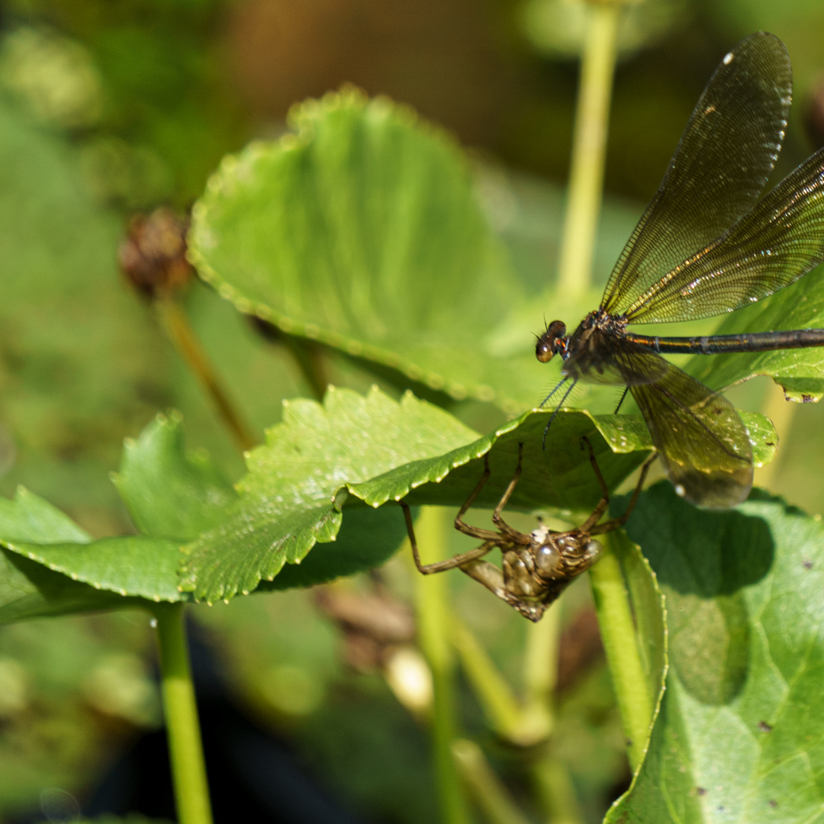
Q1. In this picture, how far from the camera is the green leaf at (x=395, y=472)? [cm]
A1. 13.5 cm

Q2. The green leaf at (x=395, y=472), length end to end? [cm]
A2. 4.7 cm

